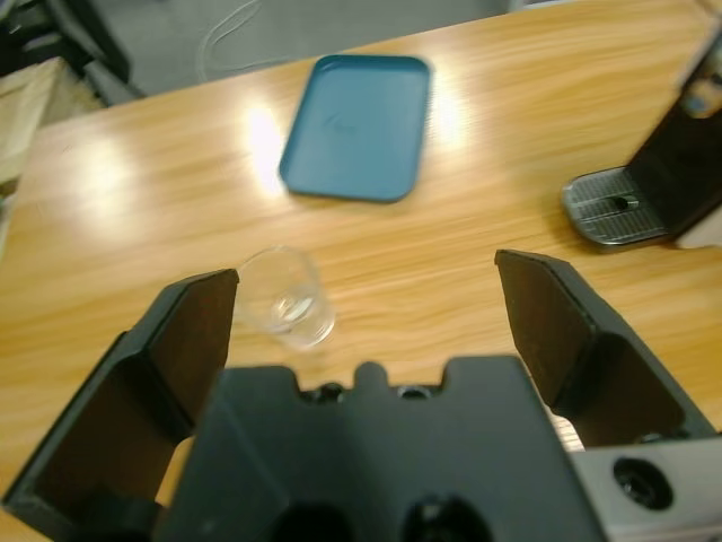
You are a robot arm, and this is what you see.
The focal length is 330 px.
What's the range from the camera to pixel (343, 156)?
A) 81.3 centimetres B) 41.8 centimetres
B
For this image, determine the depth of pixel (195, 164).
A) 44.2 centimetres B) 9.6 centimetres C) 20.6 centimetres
A
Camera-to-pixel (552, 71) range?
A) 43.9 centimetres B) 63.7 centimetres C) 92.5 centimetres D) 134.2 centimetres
A
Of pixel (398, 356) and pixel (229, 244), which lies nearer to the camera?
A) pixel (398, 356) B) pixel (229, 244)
A
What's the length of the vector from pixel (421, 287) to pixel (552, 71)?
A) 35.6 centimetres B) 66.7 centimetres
A
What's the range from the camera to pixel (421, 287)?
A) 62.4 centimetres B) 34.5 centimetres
B
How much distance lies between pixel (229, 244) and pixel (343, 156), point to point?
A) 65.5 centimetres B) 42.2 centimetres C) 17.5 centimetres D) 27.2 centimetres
C
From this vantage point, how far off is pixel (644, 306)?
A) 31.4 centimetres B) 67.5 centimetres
A
